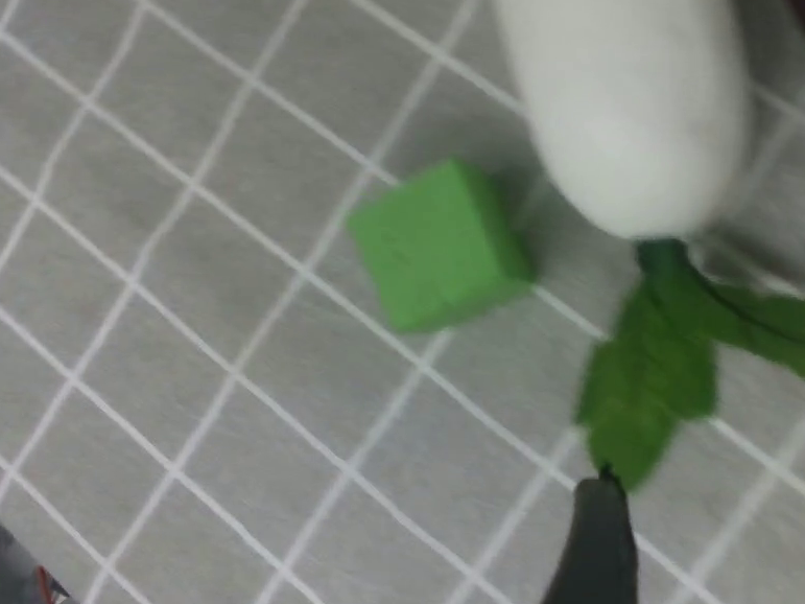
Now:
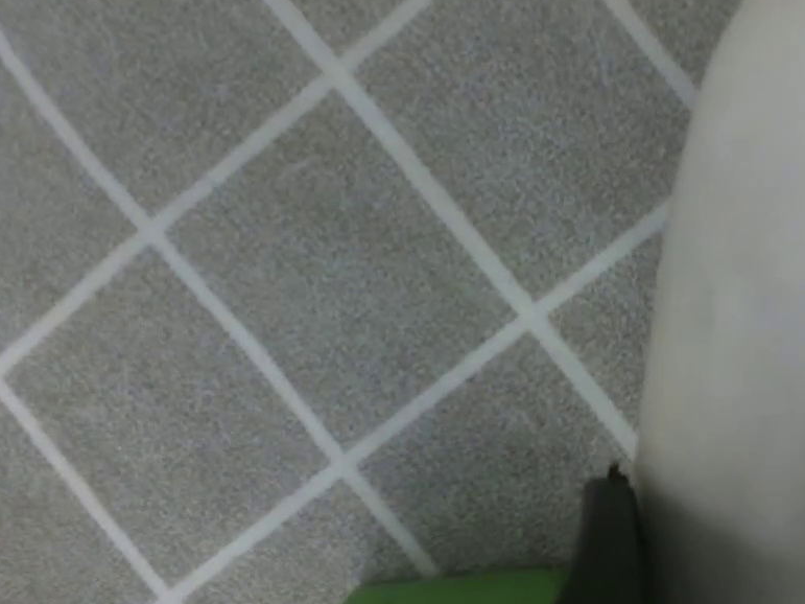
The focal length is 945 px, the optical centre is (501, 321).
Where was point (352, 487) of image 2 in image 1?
[376, 176]
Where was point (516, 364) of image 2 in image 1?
[440, 79]
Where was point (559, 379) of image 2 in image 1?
[463, 79]
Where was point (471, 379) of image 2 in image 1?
[420, 96]
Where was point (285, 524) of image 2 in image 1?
[348, 208]
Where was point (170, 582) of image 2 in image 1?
[299, 262]
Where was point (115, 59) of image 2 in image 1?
[215, 6]
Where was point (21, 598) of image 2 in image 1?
[226, 300]
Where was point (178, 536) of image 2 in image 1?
[297, 236]
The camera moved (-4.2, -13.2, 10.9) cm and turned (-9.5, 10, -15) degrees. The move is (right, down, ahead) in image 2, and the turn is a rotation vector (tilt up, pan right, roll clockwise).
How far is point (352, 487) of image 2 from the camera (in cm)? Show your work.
In image 1: (376, 176)
Lens distortion: small
With the camera's turn undone = (376, 176) rotated by (9.5, -10, 15) degrees = (262, -50)
Shift in y = -50 − 487 = -537 px
Pixels from centre = -50 − 321 = -371 px
Depth = (focal length × move down − pixels from centre × move ahead) / shift = (945 × (-13.2) − (-371) × 10.9) / (-537) = (-12474 − (-4043.9)) / (-537) = -8430.1 / (-537) = 15.7 cm
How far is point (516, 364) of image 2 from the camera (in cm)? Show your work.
In image 1: (440, 79)
Lens distortion: small
With the camera's turn undone = (440, 79) rotated by (9.5, -10, 15) degrees = (356, -134)
Shift in y = -134 − 364 = -498 px
Pixels from centre = -134 − 321 = -455 px
Depth = (focal length × move down − pixels from centre × move ahead) / shift = (945 × (-13.2) − (-455) × 10.9) / (-498) = (-12474 − (-4959.5)) / (-498) = -7514.5 / (-498) = 15.1 cm
